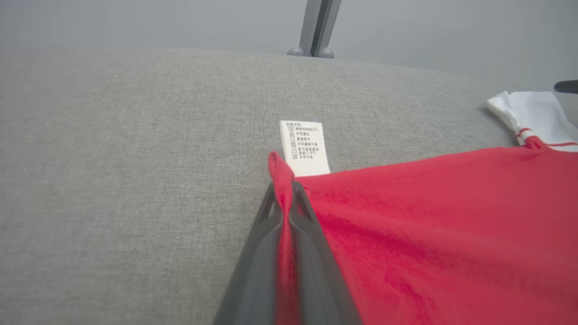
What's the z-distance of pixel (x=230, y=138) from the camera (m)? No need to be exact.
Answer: About 0.15 m from the camera.
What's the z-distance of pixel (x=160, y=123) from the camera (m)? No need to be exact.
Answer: About 0.15 m from the camera.
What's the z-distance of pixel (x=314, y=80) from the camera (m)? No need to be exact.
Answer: About 0.22 m from the camera.
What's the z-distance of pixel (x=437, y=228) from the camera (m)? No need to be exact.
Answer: About 0.12 m from the camera.
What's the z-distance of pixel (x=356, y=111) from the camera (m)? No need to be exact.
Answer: About 0.19 m from the camera.
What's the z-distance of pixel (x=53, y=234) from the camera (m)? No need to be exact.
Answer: About 0.10 m from the camera.
